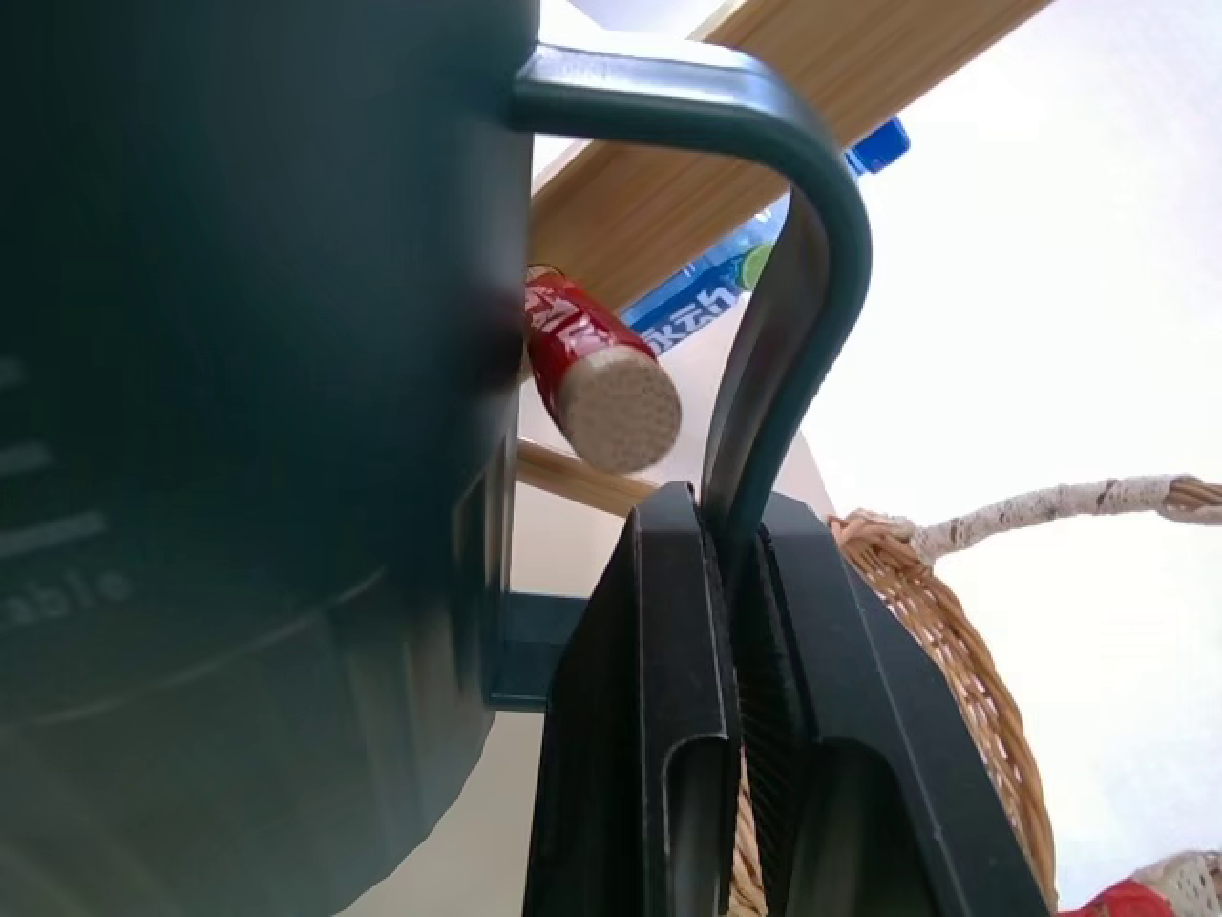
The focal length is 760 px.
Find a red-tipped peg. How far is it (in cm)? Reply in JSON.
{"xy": [602, 383], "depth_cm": 6.6}
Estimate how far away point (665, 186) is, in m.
0.116
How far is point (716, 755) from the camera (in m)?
0.057
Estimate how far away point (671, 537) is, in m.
0.075
